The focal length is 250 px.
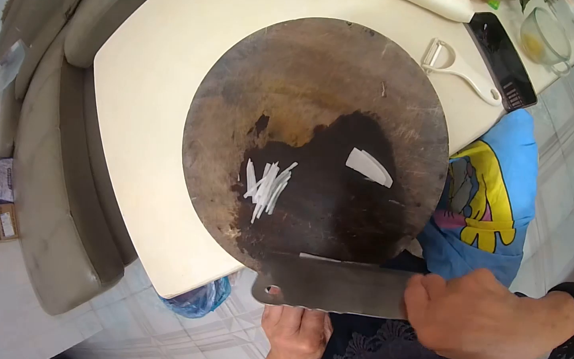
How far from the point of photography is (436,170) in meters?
0.221

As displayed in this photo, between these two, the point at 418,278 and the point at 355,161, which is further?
the point at 355,161

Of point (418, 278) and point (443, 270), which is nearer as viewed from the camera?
point (418, 278)

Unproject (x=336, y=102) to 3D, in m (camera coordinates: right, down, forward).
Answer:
(0.052, -0.082, 0.248)

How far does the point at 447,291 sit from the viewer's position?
0.446 ft

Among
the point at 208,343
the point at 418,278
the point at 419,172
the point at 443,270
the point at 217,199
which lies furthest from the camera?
the point at 208,343

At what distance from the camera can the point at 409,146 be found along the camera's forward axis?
0.228 metres

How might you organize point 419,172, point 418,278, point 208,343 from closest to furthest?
point 418,278, point 419,172, point 208,343

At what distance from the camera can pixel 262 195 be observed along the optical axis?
0.851ft

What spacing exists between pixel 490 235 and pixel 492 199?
5.0 cm

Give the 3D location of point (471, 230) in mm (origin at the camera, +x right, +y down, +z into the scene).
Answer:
(258, 74, 269)

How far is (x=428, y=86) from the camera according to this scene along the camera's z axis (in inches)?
8.73

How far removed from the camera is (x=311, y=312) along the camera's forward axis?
0.205 meters

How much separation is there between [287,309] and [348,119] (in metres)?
0.198

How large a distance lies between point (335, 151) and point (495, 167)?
0.700 feet

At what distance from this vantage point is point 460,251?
28.2 centimetres

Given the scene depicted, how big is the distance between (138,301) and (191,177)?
1123mm

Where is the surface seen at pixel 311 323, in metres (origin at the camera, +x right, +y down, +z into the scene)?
(0.021, 0.135, 0.200)

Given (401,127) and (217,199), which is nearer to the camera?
(401,127)

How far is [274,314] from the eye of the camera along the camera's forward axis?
21.3 cm

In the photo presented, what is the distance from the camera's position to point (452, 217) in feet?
1.043

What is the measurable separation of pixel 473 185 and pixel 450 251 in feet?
0.354

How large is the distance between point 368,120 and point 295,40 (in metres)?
0.128
